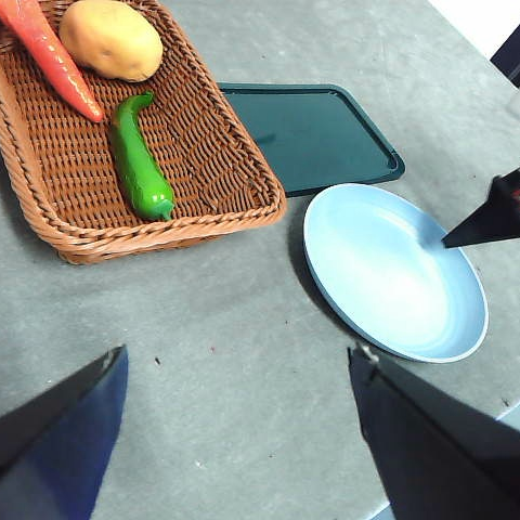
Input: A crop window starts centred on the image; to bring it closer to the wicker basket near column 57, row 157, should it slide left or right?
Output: left
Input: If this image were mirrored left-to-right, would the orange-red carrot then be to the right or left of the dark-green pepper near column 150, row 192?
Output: right
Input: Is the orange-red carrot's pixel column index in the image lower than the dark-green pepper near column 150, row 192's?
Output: yes
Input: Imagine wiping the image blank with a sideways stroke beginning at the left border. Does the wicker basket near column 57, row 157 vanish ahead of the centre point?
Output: yes
